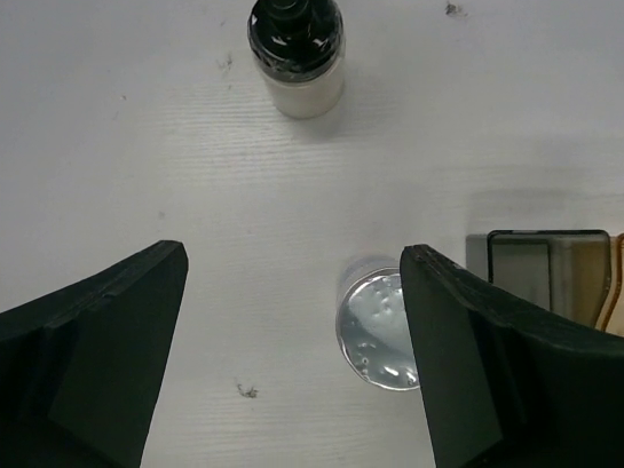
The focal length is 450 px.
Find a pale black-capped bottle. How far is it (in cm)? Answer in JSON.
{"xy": [295, 22], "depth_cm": 24.4}
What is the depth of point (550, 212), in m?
0.354
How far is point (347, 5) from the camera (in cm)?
37.6
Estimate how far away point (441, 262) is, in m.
0.119
